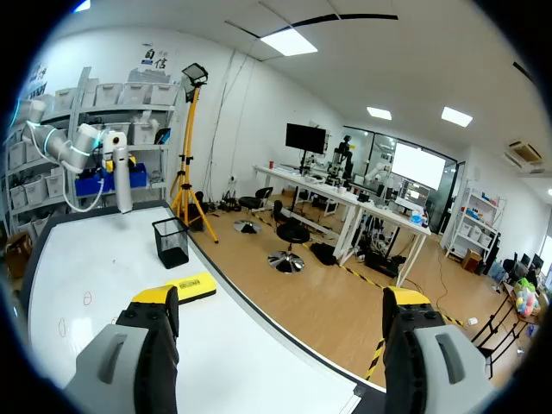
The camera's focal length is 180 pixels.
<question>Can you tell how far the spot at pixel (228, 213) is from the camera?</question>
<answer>2.7 metres</answer>
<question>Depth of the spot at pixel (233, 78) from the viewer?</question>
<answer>2.3 metres</answer>
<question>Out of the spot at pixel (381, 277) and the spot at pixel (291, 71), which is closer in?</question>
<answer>the spot at pixel (381, 277)</answer>
